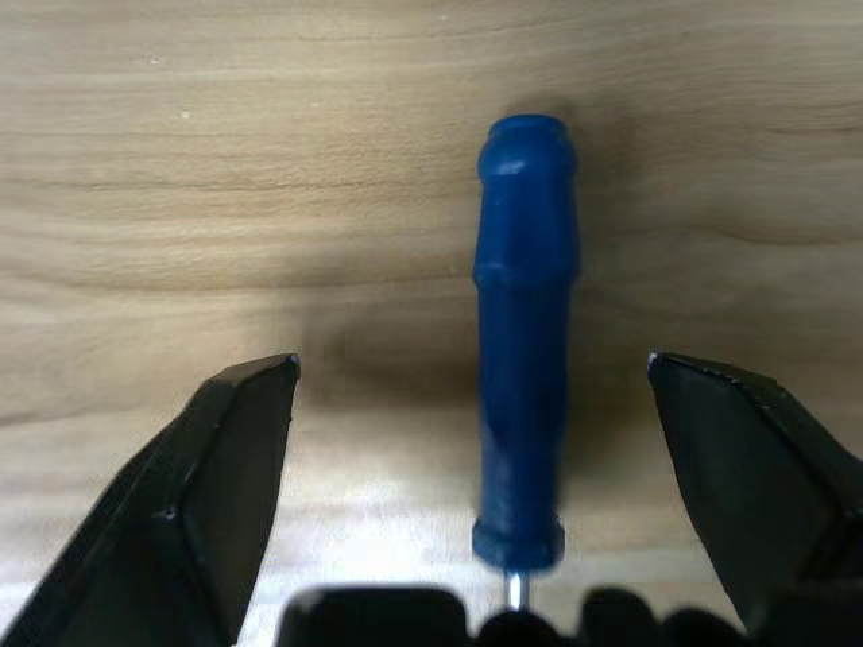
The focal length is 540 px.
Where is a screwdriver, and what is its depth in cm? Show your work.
Position in the image: (529, 262)
Endpoints: (480, 362), (565, 362)
Apparent size = 565 - 480 = 85 px
Actual size ~ 1.6 cm
Distance from the camera = focal length * actual size / apparent size = 540 * 1.6 / 85 = 10.2 cm
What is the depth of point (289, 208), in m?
0.118
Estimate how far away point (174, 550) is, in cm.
6.1
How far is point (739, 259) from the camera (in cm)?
11.2
